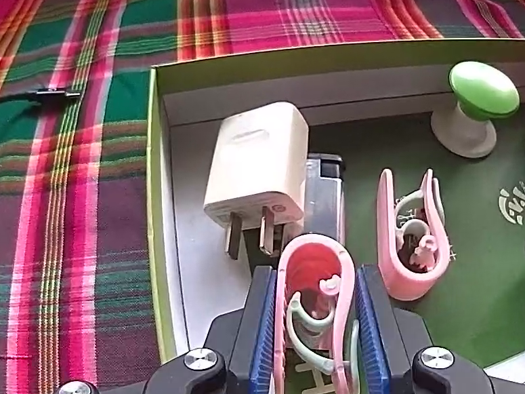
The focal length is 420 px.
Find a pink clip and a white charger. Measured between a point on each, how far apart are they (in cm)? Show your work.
Pink clip: at (421, 234), depth ~ 14.1 cm
White charger: at (259, 158), depth ~ 14.2 cm
Gap across the image ~ 6.2 cm
Depth gap = 14.2 - 14.1 = 0.1 cm
Total distance = sqrt(gap across the image**2 + depth gap**2) = sqrt(6.2**2 + 0.1**2) = 6.2 cm
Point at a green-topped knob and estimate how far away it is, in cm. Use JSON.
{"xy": [484, 93], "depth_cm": 16.6}
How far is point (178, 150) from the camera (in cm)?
17.3
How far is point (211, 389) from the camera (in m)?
0.07
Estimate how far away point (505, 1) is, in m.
0.30
